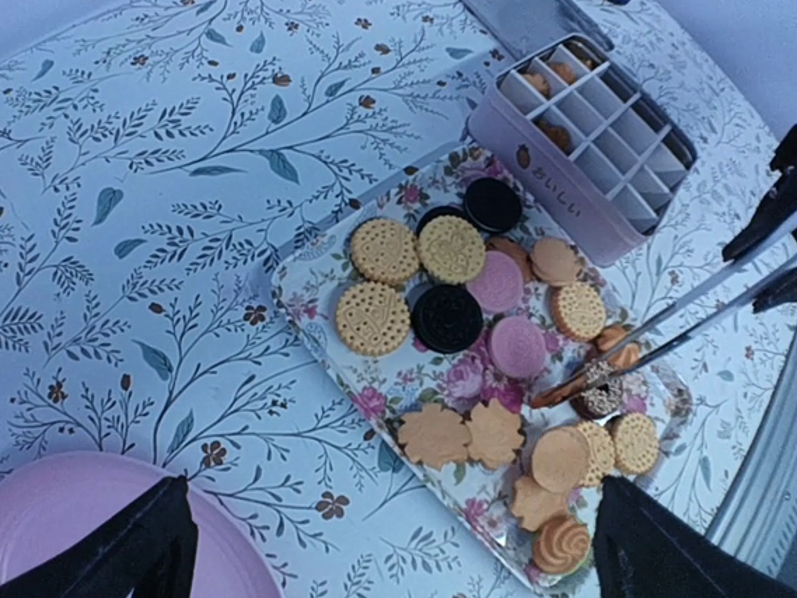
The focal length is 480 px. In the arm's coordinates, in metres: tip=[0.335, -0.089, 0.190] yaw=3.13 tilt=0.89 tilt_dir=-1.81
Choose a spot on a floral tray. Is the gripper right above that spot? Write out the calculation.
Floral tray: pixel (369, 398)
Spot straight below the gripper: (309, 480)
Offset right in the picture ≈ 0.034 m
Offset up in the picture ≈ 0.051 m
Picture right, in the arm's axes = (cos(yaw), sin(yaw)) = (cos(3.13), sin(3.13)) = (-1.000, 0.012)
Picture up, in the arm's axes = (-sin(yaw), cos(yaw)) = (-0.012, -1.000)
Move = offset right × picture right + offset up × picture up = 0.034 × (-1.000, 0.012) + 0.051 × (-0.012, -1.000) = (-0.035, -0.051) m
Goal = tip + move = (0.335, -0.089) + (-0.035, -0.051) = (0.300, -0.140) m
Length of the move = √((-0.035)² + (-0.051)²) = 0.062 m
Lined up (within 0.02 m)? 0.062 ≥ 0.02, so no
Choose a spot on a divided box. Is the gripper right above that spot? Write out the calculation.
Divided box: pixel (553, 170)
Spot straight below the gripper: (309, 480)
Offset right in the picture ≈ 0.167 m
Offset up in the picture ≈ 0.220 m
Picture right, in the arm's axes = (cos(yaw), sin(yaw)) = (cos(3.13), sin(3.13)) = (-1.000, 0.012)
Picture up, in the arm's axes = (-sin(yaw), cos(yaw)) = (-0.012, -1.000)
Move = offset right × picture right + offset up × picture up = 0.167 × (-1.000, 0.012) + 0.220 × (-0.012, -1.000) = (-0.170, -0.218) m
Goal = tip + move = (0.335, -0.089) + (-0.170, -0.218) = (0.165, -0.307) m
Length of the move = √((-0.170)² + (-0.218)²) = 0.276 m
Lined up (within 0.02 m)? 0.276 ≥ 0.02, so no
